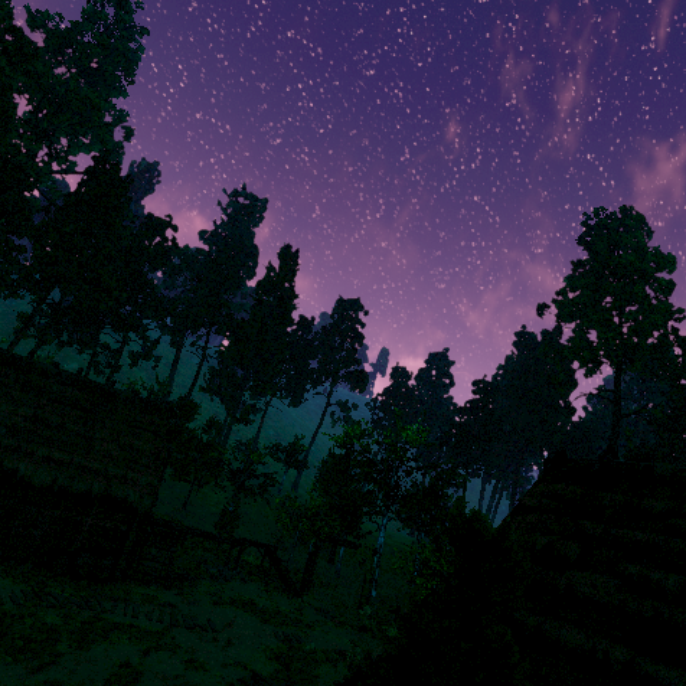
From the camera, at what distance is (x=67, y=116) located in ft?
173

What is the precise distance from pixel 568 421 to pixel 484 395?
559 inches

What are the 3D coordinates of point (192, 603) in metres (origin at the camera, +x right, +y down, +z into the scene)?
(-6.30, 10.78, 19.62)

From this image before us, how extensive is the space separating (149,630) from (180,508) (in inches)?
1203

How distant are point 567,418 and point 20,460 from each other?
6903cm

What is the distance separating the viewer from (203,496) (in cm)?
4952

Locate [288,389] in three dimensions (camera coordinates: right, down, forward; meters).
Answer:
(-7.83, 6.55, 66.55)

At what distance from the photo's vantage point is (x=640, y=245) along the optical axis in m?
62.0

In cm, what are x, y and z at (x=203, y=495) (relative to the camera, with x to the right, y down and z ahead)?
(-1495, 1614, 4993)

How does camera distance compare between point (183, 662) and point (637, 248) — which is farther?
point (637, 248)

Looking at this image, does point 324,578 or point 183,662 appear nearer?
point 183,662

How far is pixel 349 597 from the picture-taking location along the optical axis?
3177cm

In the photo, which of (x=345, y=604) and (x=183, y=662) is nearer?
(x=183, y=662)

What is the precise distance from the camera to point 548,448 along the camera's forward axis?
226 ft

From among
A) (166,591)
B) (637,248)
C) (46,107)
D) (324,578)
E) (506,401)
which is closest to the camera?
(166,591)

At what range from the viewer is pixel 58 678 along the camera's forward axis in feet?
37.3

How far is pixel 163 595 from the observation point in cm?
1981

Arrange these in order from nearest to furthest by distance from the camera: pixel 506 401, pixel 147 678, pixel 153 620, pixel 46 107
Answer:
1. pixel 147 678
2. pixel 153 620
3. pixel 46 107
4. pixel 506 401

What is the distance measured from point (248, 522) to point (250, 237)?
43057 millimetres

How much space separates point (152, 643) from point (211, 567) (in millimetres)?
11808

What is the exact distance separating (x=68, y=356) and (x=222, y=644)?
2908 inches

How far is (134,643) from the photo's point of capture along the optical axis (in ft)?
46.1

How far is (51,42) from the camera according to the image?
57.8 m
